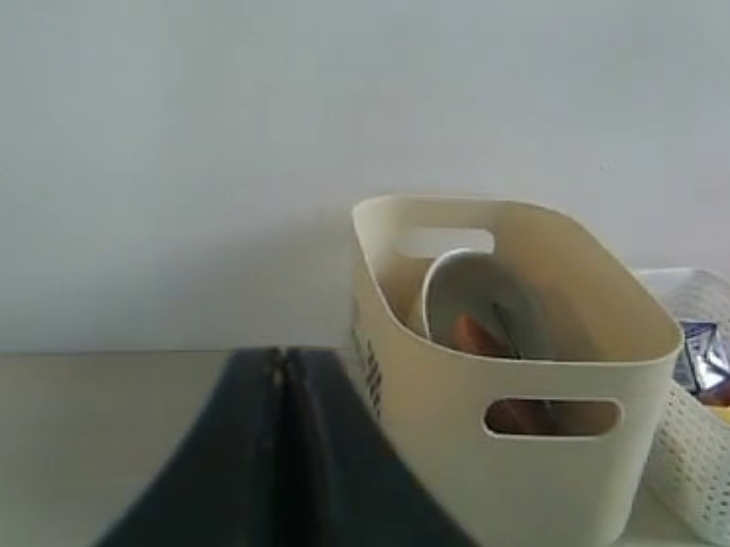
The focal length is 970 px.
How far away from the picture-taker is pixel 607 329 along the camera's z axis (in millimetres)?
677

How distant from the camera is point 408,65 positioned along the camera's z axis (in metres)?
0.707

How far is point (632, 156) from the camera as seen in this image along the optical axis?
2.567 ft

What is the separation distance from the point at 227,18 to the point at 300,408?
60.0cm

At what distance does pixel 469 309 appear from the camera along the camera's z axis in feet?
2.506

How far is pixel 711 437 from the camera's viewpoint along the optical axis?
0.626 m

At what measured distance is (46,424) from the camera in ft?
2.219

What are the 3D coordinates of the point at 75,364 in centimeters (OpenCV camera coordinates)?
(-22.3, 7.1, 74.5)

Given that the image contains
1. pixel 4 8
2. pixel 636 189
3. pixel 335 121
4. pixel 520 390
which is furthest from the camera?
pixel 636 189

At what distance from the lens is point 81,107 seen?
0.669 meters

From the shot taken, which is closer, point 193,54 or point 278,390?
point 278,390

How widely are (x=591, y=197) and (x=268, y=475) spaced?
732mm

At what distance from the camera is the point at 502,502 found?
1.913 feet

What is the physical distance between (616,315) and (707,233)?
0.210 metres

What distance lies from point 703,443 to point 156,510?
60.0cm

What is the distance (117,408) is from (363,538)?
653mm

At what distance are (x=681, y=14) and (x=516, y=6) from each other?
0.129m

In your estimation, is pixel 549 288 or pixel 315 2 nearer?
pixel 315 2

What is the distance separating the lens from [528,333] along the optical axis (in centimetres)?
75.9

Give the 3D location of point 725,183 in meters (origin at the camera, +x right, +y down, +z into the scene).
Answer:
(0.289, -0.074, 0.812)

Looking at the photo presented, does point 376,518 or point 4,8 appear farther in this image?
point 4,8

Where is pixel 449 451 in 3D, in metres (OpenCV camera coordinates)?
(0.047, 0.099, 0.569)

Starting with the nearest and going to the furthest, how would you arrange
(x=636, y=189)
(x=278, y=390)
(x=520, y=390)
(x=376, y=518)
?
1. (x=376, y=518)
2. (x=278, y=390)
3. (x=520, y=390)
4. (x=636, y=189)
